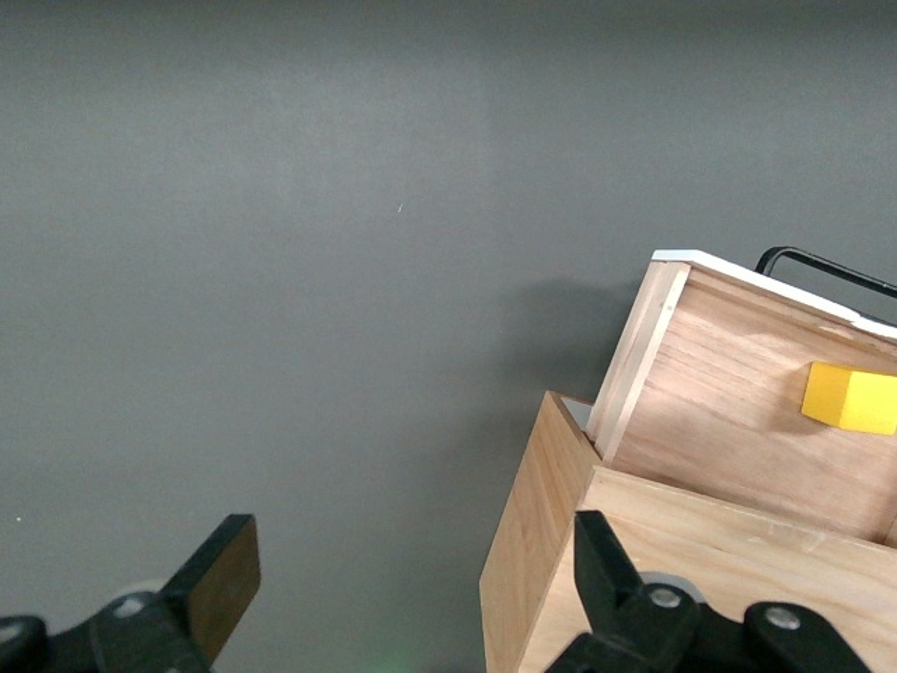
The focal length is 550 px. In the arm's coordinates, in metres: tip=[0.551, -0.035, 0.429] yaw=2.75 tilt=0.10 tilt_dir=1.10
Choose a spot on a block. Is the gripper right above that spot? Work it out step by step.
Block: at (845, 398)
Going straight down, the gripper lands at: (446, 326)
Offset right in the image ≈ 0.333 m
Offset up in the image ≈ -0.043 m
Image right, in the arm's axes = (cos(yaw), sin(yaw)) = (cos(2.75), sin(2.75)) = (-0.924, 0.382)
Image up, in the arm's axes = (-sin(yaw), cos(yaw)) = (-0.382, -0.924)
Move = offset right · image right + offset up · image up = 0.333 · (-0.924, 0.382) + (-0.043) · (-0.382, -0.924) = (-0.291, 0.167) m
Goal = tip + move = (0.551, -0.035) + (-0.291, 0.167) = (0.260, 0.132) m
Length of the move = √((-0.291)² + 0.167²) = 0.336 m
Lined up (within 0.02 m)? 0.336 ≥ 0.02, so no
